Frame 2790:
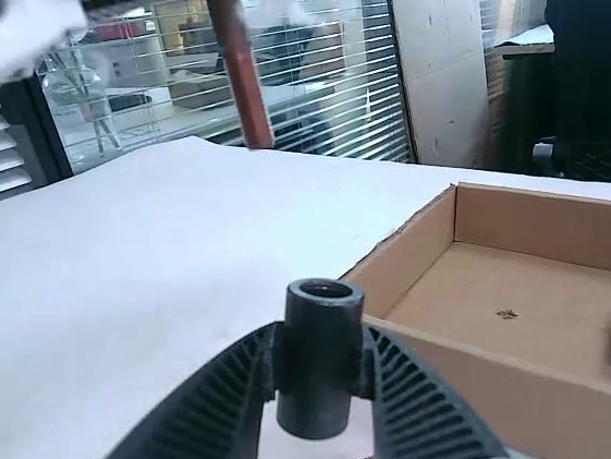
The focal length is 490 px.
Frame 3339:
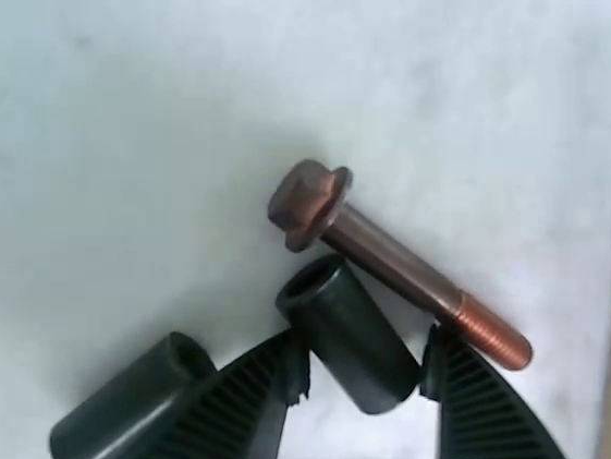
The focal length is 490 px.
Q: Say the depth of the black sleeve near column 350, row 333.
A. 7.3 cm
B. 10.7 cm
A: B
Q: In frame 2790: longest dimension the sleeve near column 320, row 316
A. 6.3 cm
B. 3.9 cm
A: B
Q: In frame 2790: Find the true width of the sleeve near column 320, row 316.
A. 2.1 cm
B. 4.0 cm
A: A
